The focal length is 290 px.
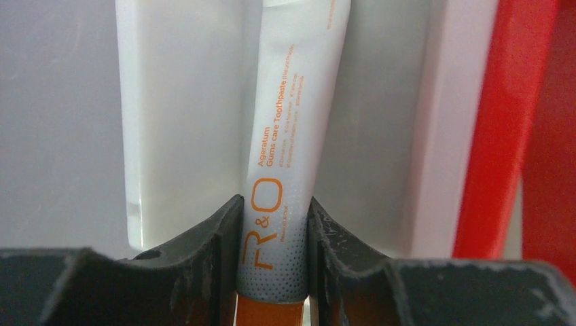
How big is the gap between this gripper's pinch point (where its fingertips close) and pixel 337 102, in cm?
5.9

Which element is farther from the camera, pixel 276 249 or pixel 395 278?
pixel 276 249

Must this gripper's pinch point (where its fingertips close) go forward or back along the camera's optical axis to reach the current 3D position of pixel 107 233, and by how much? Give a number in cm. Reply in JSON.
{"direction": "forward", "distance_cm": 2.2}

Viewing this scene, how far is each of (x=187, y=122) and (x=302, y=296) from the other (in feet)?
0.310

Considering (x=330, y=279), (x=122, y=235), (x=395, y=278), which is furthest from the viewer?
(x=122, y=235)

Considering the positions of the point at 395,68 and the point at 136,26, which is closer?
the point at 136,26

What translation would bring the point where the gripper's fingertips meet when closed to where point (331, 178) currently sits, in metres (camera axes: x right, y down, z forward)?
(0.030, -0.010, 0.012)

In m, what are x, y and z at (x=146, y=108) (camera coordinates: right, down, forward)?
(-0.059, -0.024, 0.122)

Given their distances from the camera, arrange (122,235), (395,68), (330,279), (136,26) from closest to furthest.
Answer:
1. (330,279)
2. (136,26)
3. (395,68)
4. (122,235)

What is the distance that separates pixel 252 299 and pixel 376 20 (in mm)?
135

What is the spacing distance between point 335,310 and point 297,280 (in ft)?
0.178

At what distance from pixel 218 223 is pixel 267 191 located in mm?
26

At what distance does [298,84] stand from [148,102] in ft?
0.208

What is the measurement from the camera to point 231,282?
11.2cm

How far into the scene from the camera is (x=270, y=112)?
12.2cm

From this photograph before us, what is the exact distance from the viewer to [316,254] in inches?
3.68

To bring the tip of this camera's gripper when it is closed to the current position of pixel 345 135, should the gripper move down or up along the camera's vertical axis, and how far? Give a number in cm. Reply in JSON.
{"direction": "up", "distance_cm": 3.3}

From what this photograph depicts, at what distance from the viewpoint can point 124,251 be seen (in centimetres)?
17.6

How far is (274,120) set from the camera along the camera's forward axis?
122 mm

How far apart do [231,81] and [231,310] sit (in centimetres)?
11.1

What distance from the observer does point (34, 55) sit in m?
0.161

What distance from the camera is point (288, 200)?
117 mm

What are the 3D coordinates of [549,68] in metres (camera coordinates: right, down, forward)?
(0.108, -0.040, 0.119)

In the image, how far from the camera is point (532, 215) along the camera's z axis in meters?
0.130

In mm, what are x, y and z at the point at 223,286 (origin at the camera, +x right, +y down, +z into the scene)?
(-21, 41, 98)

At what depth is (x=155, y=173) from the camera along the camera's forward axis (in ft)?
0.417

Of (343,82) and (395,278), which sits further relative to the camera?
(343,82)
